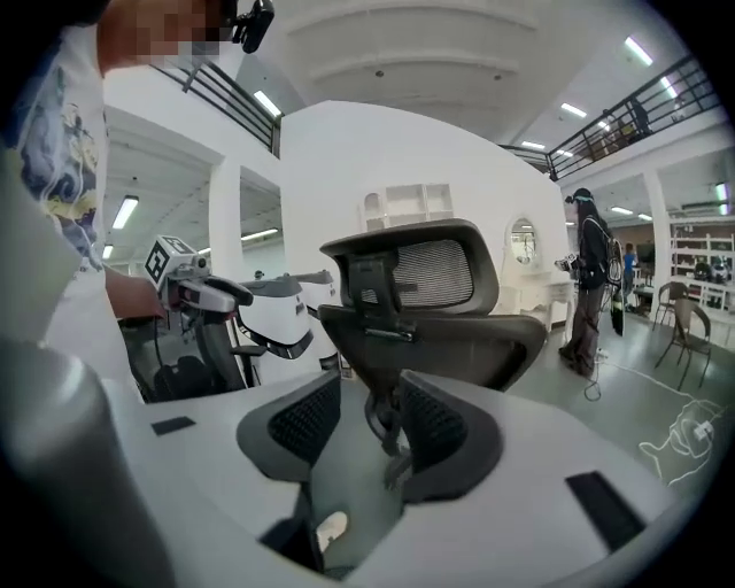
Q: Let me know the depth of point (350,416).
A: 1.08 m
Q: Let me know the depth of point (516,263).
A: 1.72 m
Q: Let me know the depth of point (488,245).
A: 1.74 m
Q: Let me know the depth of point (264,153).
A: 1.64 m
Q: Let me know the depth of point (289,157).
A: 1.94 m
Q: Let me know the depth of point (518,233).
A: 1.67 m
